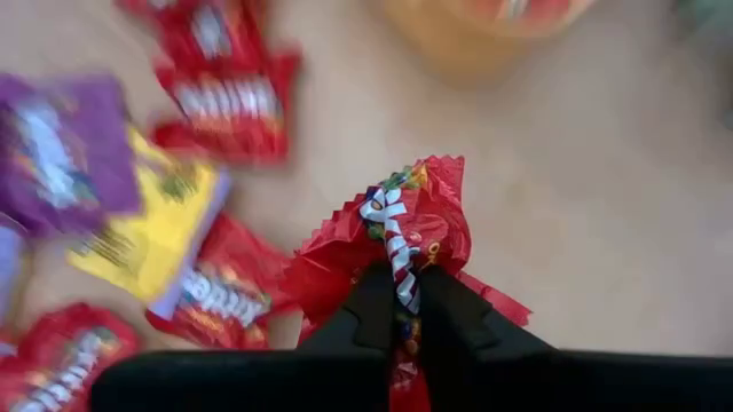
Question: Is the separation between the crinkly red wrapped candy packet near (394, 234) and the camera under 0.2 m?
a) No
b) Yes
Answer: b) Yes

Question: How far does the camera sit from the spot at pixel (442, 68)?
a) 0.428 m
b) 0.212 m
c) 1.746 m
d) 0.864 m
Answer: b) 0.212 m

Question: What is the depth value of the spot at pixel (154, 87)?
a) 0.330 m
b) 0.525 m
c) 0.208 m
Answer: c) 0.208 m

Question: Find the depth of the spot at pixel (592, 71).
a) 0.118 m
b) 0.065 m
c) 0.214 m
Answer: c) 0.214 m

